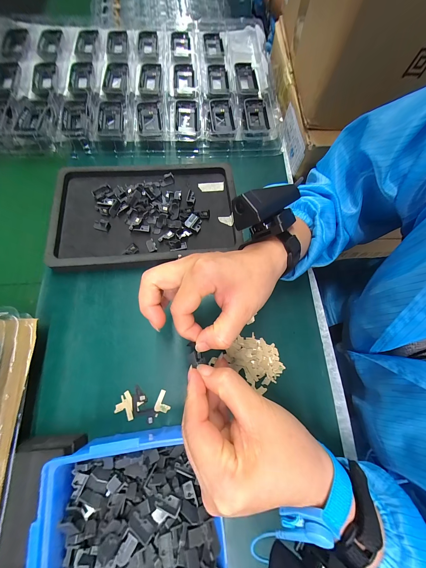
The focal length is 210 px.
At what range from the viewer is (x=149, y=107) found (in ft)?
1.132

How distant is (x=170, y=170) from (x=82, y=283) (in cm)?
20.0

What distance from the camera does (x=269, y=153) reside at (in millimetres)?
363

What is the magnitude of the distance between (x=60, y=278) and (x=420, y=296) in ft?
1.222

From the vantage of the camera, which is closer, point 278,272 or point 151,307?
point 151,307

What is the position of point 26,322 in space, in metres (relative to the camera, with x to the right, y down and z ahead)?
(-0.199, 0.041, 0.227)

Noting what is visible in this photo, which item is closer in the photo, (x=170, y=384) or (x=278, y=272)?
(x=278, y=272)

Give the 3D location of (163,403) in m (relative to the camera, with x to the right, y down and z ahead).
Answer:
(-0.055, 0.132, 0.236)

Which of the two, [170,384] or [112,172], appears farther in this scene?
[112,172]

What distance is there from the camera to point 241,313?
0.562 ft

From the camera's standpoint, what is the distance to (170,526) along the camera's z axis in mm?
176

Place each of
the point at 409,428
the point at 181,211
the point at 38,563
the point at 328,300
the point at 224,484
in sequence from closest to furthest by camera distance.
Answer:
1. the point at 224,484
2. the point at 38,563
3. the point at 409,428
4. the point at 181,211
5. the point at 328,300

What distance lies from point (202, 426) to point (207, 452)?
0.013m

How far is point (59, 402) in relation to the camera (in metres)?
0.228

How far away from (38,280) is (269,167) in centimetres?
38.5

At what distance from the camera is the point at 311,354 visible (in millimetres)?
261

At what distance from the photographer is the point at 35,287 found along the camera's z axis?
0.900 feet

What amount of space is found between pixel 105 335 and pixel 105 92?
393mm

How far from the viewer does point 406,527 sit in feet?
0.498

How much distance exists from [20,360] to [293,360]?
296mm

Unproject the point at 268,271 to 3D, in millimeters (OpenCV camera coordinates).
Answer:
(48, -11, 185)

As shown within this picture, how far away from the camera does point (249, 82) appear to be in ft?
1.279

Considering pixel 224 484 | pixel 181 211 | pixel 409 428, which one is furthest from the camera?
pixel 181 211
